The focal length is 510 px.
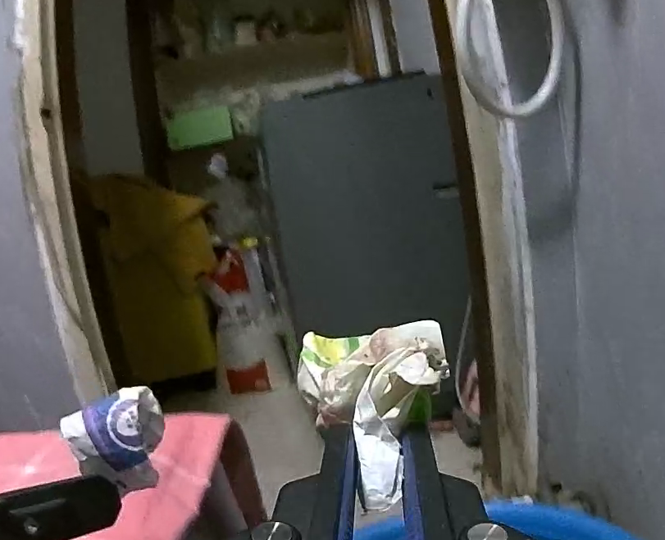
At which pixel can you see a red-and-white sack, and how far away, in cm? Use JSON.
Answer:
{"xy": [243, 327], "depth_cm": 166.8}

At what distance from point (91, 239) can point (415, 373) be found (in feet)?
2.751

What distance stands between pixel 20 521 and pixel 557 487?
984 mm

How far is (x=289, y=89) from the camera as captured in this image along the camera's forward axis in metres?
1.943

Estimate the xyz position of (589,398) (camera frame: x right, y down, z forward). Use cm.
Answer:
(45.1, 22.3, 78.6)

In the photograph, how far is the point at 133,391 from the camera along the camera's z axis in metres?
0.158

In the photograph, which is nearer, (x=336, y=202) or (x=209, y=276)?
(x=336, y=202)

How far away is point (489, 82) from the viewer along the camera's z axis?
0.741 meters

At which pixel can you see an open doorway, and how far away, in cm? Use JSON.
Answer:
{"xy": [227, 89], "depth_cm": 190.2}

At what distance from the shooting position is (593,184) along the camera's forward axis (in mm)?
691

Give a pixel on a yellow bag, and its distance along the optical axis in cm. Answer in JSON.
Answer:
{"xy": [153, 278], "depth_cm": 162.5}

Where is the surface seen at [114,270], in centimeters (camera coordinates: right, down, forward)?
(-74.4, -0.9, 160.7)

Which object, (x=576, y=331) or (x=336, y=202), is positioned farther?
(x=336, y=202)

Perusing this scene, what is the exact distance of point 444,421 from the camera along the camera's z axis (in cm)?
123.1

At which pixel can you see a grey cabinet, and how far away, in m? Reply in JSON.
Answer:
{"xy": [366, 196], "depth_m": 1.116}

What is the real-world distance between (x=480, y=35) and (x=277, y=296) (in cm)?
110.2

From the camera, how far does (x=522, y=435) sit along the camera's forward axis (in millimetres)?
845

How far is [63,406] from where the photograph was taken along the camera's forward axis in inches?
29.35

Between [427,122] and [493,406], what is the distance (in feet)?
2.129

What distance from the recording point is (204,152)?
1803 millimetres

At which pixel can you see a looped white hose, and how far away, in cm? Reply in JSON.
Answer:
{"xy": [506, 32], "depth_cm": 70.6}

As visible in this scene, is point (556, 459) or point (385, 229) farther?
point (385, 229)
